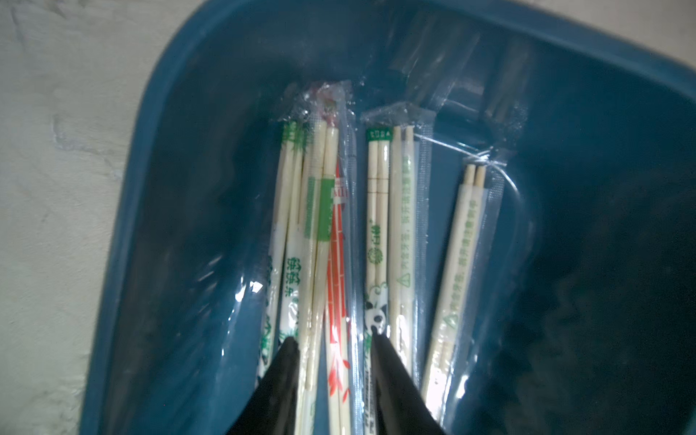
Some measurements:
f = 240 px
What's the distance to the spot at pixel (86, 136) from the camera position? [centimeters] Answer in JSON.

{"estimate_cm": 11.7}

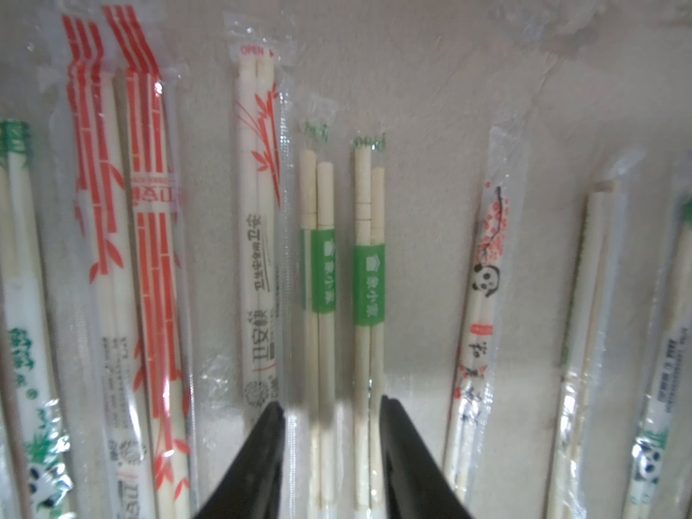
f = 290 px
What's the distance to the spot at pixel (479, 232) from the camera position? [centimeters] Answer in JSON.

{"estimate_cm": 10.8}

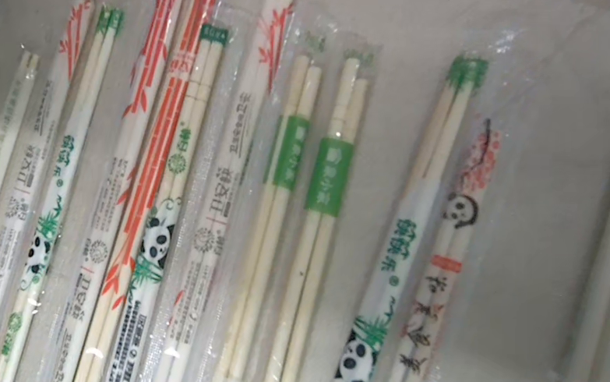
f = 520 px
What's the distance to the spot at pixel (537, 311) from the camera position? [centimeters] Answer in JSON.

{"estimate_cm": 21.2}

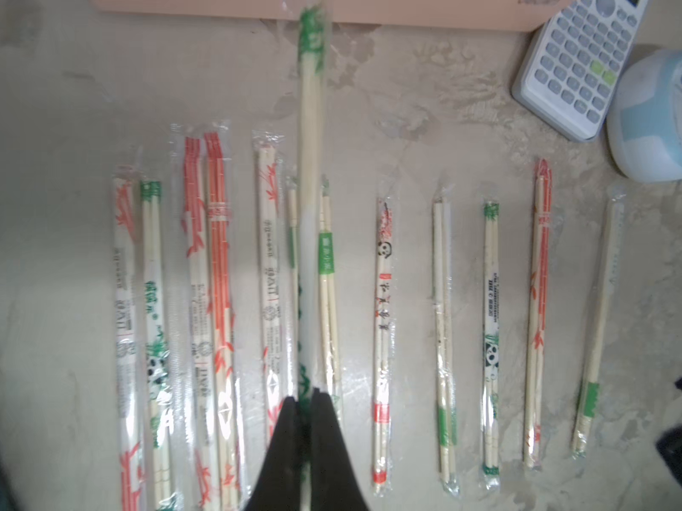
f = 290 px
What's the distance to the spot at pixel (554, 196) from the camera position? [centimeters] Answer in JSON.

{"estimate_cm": 25.5}

